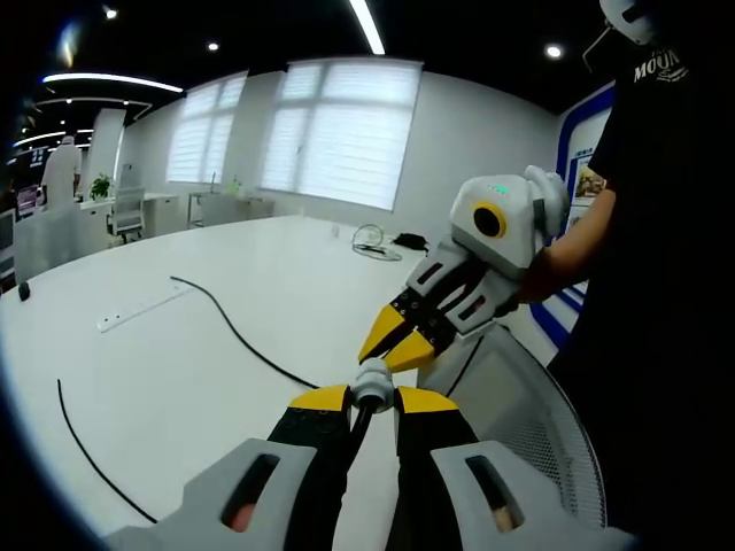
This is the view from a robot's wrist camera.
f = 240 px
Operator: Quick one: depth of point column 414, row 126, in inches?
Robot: 84.8 in
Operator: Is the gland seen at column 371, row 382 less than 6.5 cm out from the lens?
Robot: No
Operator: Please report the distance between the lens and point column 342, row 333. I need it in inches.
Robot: 19.9 in
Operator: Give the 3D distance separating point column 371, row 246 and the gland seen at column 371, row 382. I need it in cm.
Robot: 131.1 cm
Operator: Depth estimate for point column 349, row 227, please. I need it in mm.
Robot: 1934 mm
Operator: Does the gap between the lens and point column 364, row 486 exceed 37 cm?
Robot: No
